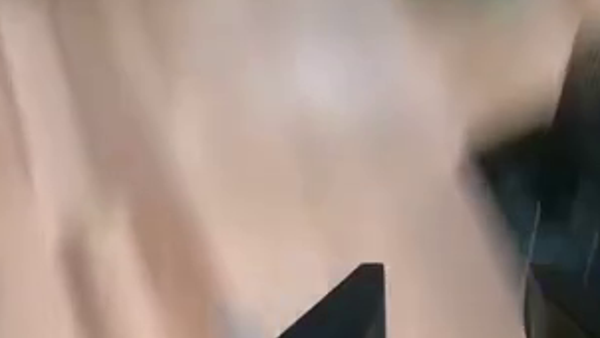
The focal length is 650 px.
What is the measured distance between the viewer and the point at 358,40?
1.179 feet

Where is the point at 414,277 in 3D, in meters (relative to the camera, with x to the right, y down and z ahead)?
(0.058, 0.054, 0.318)

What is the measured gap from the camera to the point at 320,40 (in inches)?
14.43

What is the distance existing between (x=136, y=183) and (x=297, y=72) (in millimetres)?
110

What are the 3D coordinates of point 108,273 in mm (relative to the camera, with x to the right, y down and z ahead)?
(-103, 57, 372)

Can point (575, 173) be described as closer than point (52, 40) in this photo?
Yes

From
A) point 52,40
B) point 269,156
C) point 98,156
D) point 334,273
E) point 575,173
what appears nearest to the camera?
point 575,173

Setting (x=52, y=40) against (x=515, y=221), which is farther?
(x=52, y=40)

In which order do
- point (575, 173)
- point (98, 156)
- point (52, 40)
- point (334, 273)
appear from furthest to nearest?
point (52, 40), point (98, 156), point (334, 273), point (575, 173)

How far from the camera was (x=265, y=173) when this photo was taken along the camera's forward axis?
357mm

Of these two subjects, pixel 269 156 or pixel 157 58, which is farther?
pixel 157 58

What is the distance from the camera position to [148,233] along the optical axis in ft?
1.216

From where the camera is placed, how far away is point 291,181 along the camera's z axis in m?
0.352

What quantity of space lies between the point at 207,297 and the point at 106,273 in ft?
0.203

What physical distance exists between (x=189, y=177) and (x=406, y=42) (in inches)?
5.54

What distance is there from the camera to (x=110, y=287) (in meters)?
0.370

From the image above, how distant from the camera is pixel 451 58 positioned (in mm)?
339

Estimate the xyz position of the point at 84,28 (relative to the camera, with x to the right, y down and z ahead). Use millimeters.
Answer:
(-128, -85, 418)

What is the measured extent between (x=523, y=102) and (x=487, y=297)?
0.333 feet

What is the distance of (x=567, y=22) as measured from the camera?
324mm

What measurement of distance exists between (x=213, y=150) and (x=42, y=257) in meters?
0.114

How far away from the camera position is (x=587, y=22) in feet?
1.052

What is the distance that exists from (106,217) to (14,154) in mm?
75
